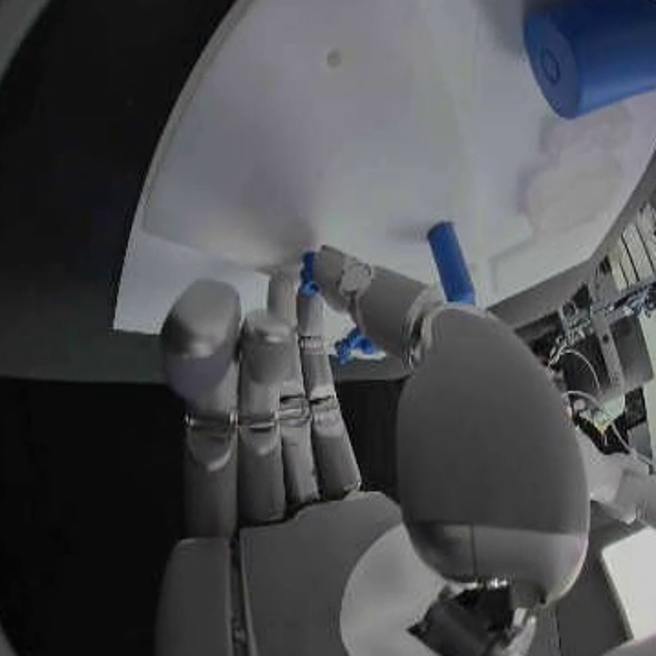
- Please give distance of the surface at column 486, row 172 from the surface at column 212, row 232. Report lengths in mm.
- around 148 mm
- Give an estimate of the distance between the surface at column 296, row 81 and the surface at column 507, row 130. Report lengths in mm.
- around 101 mm
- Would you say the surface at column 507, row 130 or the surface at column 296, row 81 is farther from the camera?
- the surface at column 507, row 130
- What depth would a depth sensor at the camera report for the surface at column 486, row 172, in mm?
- around 112 mm
